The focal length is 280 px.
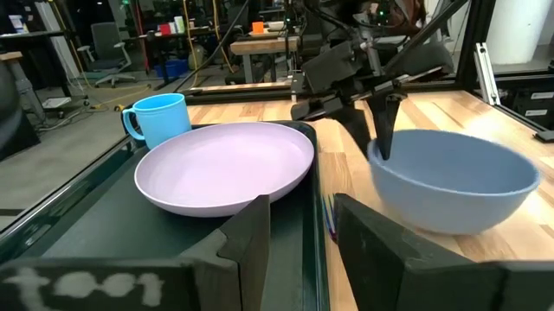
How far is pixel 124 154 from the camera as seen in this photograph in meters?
0.510

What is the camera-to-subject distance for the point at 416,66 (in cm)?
27.1

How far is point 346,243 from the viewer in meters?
0.090

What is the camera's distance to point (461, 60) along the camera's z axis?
0.658 meters

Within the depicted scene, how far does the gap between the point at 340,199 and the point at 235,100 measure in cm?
71.2

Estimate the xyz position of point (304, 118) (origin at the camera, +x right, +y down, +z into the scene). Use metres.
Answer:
(0.032, -0.050, 0.357)

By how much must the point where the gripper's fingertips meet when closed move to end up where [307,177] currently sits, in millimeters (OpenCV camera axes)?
(29, 8, 278)

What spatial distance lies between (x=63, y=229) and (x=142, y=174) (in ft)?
0.367

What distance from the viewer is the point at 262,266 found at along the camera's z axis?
8.4 centimetres

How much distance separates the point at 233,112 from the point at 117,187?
334 mm

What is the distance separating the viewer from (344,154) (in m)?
0.454

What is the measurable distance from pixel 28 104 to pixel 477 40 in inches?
138.60

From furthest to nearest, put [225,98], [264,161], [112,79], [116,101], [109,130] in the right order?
[112,79], [116,101], [109,130], [225,98], [264,161]

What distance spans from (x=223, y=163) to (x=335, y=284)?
0.268 meters

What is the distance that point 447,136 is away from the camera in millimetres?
318

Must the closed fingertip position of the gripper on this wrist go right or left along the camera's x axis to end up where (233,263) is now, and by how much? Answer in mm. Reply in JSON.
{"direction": "left", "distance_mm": 19}

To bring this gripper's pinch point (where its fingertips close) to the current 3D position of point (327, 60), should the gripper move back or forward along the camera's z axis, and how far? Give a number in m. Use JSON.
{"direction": "forward", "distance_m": 0.166}

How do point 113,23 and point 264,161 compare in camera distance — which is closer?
point 264,161

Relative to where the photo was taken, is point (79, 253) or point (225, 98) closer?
point (79, 253)

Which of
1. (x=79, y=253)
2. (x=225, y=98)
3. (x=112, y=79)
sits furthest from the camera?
(x=112, y=79)

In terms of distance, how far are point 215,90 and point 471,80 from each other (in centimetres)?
66.4

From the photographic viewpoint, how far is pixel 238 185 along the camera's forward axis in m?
0.392

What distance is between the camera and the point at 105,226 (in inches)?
13.57

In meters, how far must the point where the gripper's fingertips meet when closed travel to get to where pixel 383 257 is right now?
0.045

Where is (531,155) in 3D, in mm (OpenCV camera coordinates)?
(370, -4, 407)

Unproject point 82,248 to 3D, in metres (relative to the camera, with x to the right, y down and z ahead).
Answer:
(-0.223, 0.103, 0.314)

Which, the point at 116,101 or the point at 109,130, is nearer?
the point at 109,130
